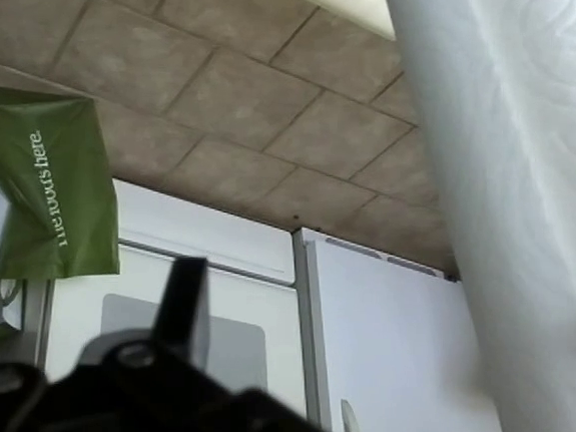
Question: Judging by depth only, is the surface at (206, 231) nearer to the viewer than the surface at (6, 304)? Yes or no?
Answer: No.

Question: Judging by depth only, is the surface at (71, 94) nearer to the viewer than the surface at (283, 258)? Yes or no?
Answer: Yes.

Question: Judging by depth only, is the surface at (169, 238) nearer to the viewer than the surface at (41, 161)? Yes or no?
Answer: No.

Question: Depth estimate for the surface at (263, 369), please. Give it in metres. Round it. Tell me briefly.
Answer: Estimated at 2.1 meters.

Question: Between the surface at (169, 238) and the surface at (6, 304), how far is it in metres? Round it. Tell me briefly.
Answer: Straight line: 0.5 meters.

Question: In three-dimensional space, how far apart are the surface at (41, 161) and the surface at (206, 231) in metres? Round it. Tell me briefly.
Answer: Approximately 0.6 meters.

